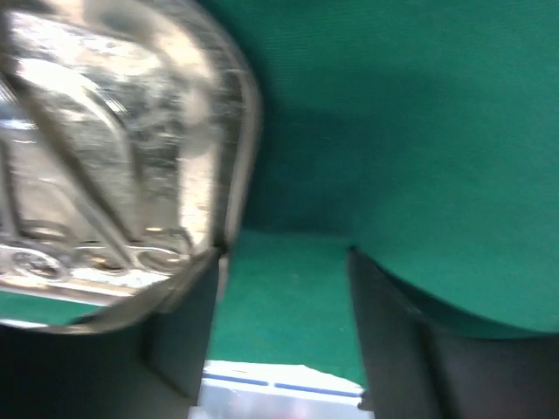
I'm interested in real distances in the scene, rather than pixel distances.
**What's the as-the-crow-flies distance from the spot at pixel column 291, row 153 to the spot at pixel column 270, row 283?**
The distance is about 0.083 metres.

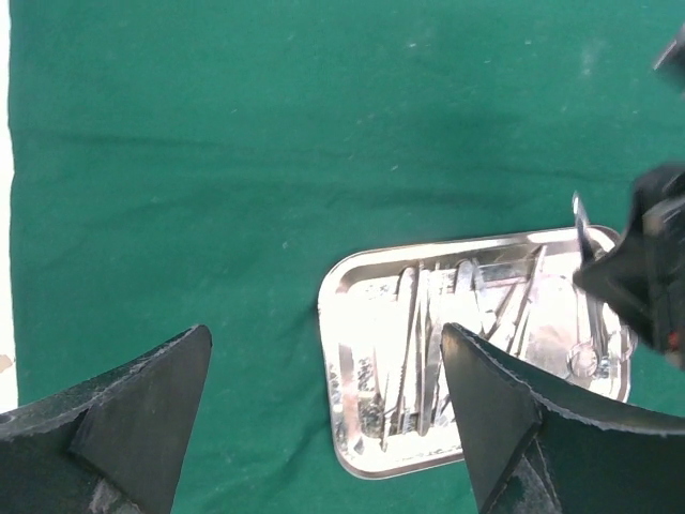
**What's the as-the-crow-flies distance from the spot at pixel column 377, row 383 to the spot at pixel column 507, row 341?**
The distance is about 0.107 metres.

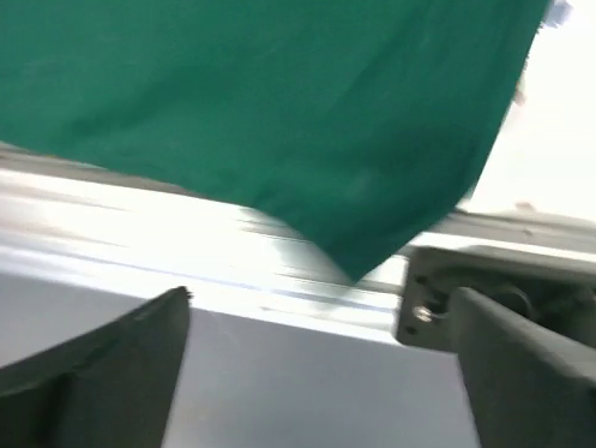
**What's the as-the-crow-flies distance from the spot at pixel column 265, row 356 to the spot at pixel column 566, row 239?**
The distance is about 0.213 metres.

